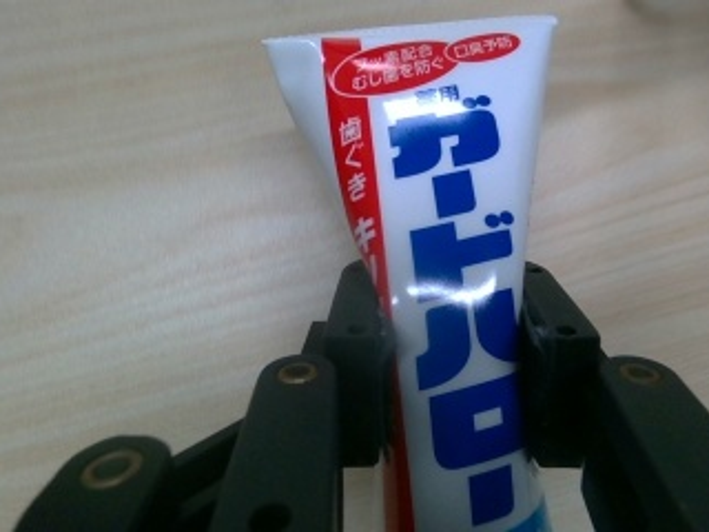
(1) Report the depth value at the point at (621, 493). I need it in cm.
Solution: 6 centimetres
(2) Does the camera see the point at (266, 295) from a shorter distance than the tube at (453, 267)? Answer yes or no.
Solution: no
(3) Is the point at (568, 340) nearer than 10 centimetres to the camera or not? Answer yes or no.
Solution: yes
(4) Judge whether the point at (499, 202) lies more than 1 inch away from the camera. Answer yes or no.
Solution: yes
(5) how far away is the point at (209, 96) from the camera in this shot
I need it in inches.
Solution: 5 inches
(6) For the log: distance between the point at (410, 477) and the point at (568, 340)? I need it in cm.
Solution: 4 centimetres
